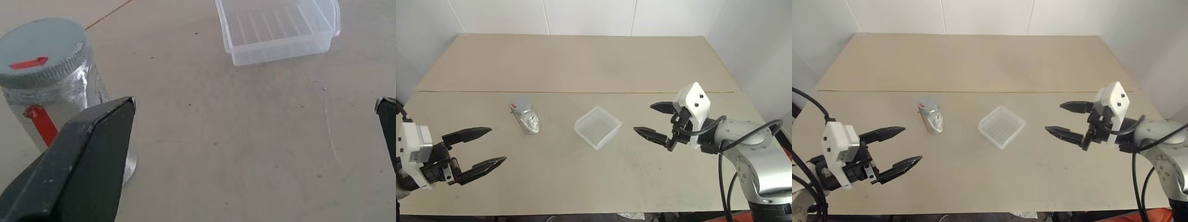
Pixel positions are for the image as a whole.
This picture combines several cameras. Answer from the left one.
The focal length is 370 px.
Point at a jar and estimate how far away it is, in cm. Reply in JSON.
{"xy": [63, 107], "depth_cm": 19.5}
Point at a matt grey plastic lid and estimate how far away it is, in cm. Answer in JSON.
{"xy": [37, 51], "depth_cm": 18.6}
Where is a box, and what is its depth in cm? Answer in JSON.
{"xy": [275, 10], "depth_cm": 37.0}
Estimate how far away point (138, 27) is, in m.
0.373
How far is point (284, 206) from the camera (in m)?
0.219
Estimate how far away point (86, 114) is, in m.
0.086
